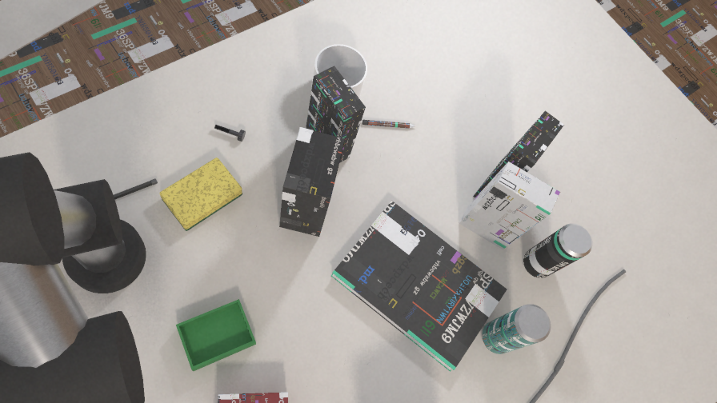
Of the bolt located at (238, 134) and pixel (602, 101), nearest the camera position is the bolt located at (238, 134).
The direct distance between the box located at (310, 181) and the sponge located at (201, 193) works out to 21.4 centimetres.
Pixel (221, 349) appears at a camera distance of 82.3 centimetres.
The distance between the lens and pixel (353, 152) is 98.3 centimetres.
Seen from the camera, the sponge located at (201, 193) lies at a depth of 88.3 centimetres.
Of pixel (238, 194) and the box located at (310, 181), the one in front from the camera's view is the box located at (310, 181).
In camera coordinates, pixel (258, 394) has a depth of 76.8 centimetres.
